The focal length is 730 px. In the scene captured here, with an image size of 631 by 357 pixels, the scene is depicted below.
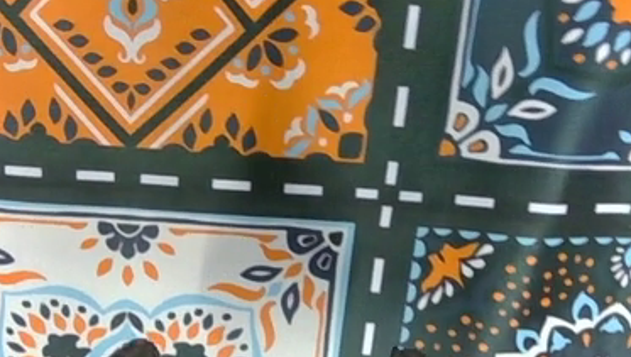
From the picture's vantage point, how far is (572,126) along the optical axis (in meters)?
0.16

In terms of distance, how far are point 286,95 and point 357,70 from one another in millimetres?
16

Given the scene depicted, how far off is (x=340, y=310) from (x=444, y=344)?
0.03 m

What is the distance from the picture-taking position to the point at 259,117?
16.0 centimetres

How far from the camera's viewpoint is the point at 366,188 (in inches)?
6.50

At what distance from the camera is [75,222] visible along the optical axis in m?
0.17

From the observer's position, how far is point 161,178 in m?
0.16

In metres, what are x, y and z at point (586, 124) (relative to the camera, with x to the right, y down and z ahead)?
(0.058, -0.011, 0.162)

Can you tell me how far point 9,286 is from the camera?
6.60 inches

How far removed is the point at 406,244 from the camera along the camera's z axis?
16.9 cm

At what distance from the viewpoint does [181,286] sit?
0.555 feet

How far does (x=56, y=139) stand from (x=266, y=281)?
5.7cm

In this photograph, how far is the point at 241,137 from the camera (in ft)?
0.53

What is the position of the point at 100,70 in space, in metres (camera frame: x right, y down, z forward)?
(-0.046, -0.023, 0.157)

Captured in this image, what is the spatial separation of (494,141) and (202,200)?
66mm

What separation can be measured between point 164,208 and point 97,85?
0.03 m

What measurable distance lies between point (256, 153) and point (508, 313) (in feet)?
0.23

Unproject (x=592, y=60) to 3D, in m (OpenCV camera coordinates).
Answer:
(0.058, -0.024, 0.159)
